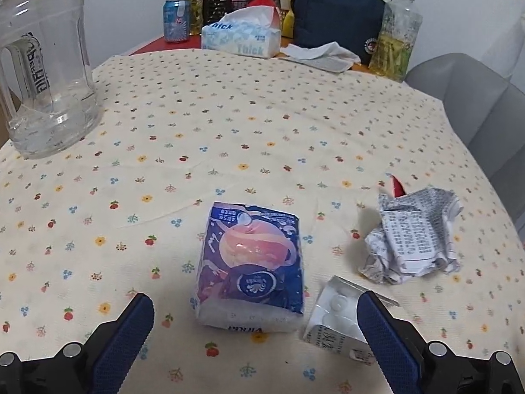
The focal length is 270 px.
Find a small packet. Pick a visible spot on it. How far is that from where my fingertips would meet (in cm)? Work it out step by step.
Where the fingertips would meet: pixel (253, 291), depth ≈ 13.1 cm
Small packet: pixel (250, 287), depth ≈ 12.9 cm
Forward = object depth - fingertip depth = 12.9 - 13.1 = -0.2 cm
Right of the fingertips ≈ -0.1 cm
Down from the fingertips ≈ -0.2 cm
Straight-line distance = √(forward² + right² + down²) = √((-0.2)² + (-0.1)² + (-0.2)²) = 0.3 cm
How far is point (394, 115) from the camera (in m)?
0.335
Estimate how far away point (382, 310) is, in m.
0.091
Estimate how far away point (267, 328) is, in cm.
12.8
